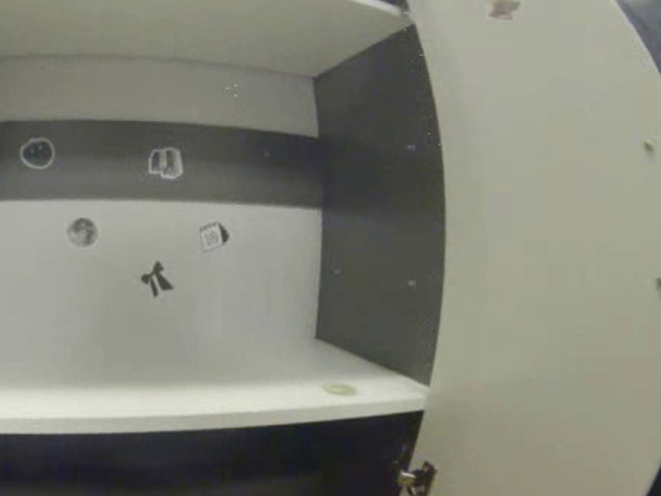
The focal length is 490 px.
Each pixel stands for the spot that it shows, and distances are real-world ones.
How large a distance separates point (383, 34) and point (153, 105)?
31.7 cm

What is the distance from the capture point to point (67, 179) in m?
0.493

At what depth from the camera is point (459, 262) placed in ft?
1.584

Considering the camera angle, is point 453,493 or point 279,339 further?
point 279,339

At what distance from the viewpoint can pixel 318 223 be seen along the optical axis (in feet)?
2.234

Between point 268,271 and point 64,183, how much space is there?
28.8cm

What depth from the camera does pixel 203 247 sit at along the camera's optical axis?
1.922 ft

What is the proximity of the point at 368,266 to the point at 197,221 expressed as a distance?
0.219m

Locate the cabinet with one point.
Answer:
[153,403]

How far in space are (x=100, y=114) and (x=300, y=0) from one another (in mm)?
289

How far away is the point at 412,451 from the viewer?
0.481 meters

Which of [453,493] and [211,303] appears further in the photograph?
[211,303]

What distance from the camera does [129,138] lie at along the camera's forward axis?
537 mm

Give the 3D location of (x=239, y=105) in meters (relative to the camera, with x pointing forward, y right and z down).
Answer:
(0.622, -0.103, -0.215)

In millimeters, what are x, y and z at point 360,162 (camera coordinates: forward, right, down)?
(622, 46, -121)

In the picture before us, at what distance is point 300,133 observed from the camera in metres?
0.671

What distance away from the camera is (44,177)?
18.84 inches
